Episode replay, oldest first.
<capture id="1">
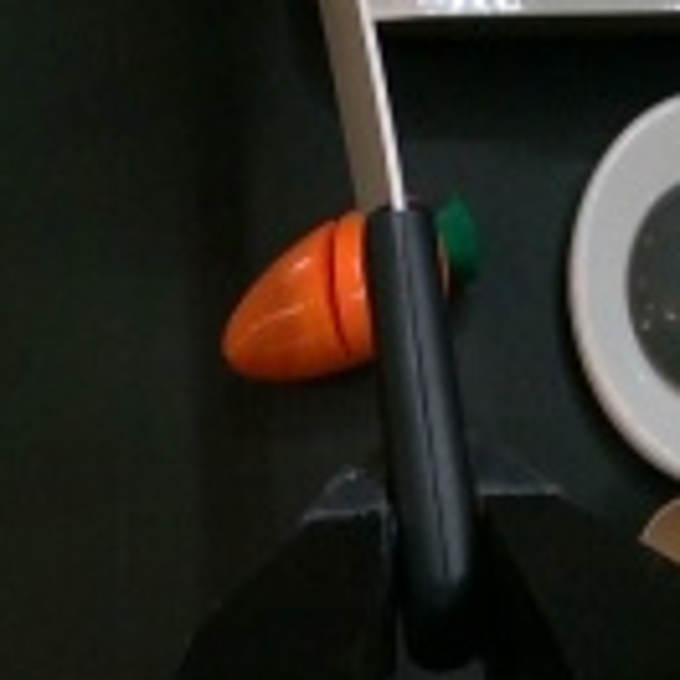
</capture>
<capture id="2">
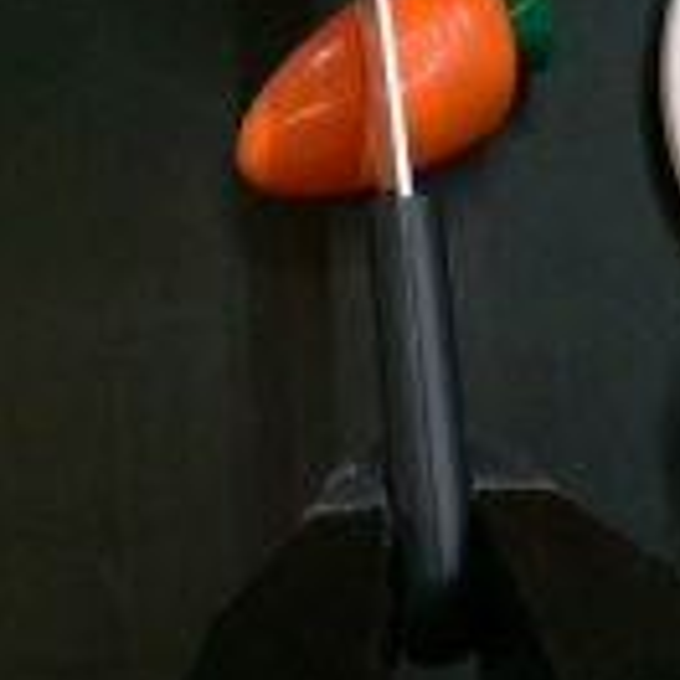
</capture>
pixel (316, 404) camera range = 22 centimeters
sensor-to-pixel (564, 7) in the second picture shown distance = 22 centimeters
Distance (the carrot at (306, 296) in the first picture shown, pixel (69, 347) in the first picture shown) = 9 centimeters
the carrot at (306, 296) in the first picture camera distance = 25 centimeters
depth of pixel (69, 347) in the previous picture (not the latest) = 29 centimeters
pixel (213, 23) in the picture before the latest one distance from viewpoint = 31 centimeters
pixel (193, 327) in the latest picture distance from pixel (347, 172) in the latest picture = 5 centimeters
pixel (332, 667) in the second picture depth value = 8 centimeters
